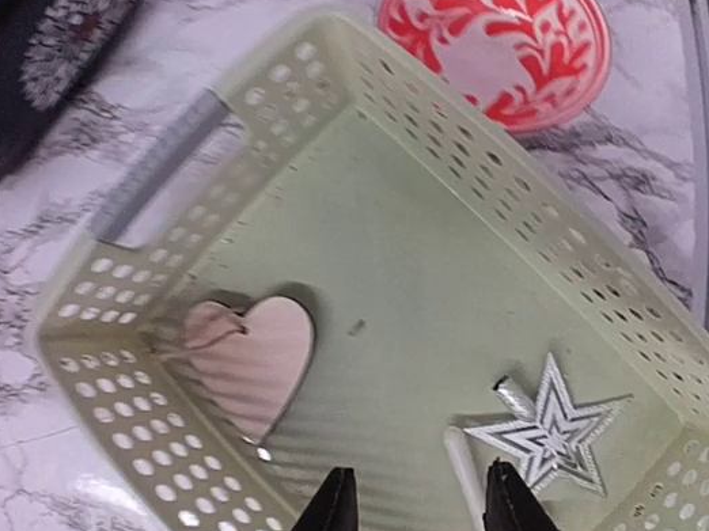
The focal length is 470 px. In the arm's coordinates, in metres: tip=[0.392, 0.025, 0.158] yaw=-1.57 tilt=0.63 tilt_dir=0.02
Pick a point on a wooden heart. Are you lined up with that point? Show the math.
Wooden heart: pixel (251, 359)
Going straight down, the gripper lands at: (423, 400)
Gap right in the picture ≈ -0.089 m
Gap up in the picture ≈ 0.021 m
Picture right, in the arm's axes = (cos(yaw), sin(yaw)) = (cos(-1.57), sin(-1.57)) = (0.001, -1.000)
Picture up, in the arm's axes = (-sin(yaw), cos(yaw)) = (1.000, 0.001)
Move = gap right × picture right + gap up × picture up = -0.089 × (0.001, -1.000) + 0.021 × (1.000, 0.001) = (0.021, 0.089) m
Goal = tip + move = (0.392, 0.025) + (0.021, 0.089) = (0.413, 0.114) m
Distance to move = √(0.021² + 0.089²) = 0.091 m
Lined up (within 0.02 m)? 0.091 ≥ 0.02, so no
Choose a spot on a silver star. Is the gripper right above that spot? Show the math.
Silver star: pixel (553, 433)
Going straight down, the gripper lands at: (423, 400)
Gap right in the picture ≈ 0.068 m
Gap up in the picture ≈ -0.021 m
Picture right, in the arm's axes = (cos(yaw), sin(yaw)) = (cos(-1.57), sin(-1.57)) = (0.001, -1.000)
Picture up, in the arm's axes = (-sin(yaw), cos(yaw)) = (1.000, 0.001)
Move = gap right × picture right + gap up × picture up = 0.068 × (0.001, -1.000) + (-0.021) × (1.000, 0.001) = (-0.021, -0.068) m
Goal = tip + move = (0.392, 0.025) + (-0.021, -0.068) = (0.371, -0.043) m
Distance to move = √((-0.021)² + (-0.068)²) = 0.071 m
Lined up (within 0.02 m)? 0.071 ≥ 0.02, so no
